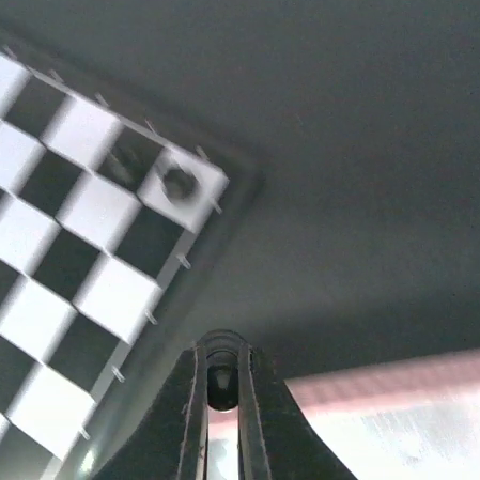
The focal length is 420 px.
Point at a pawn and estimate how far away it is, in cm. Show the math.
Pixel: (179, 183)
Endpoints: (165, 172), (190, 197)
Span in pixels = √((190 - 165)² + (197 - 172)²) = 35 px
Actual span ≈ 1.8 cm
Depth = focal length · actual span / span in pixels = 420 · 1.8 / 35 = 21.6 cm
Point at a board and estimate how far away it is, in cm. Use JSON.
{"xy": [32, 234], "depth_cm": 21.8}
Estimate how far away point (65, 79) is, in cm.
23.0
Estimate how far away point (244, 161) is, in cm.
21.2
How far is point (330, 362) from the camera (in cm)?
20.7
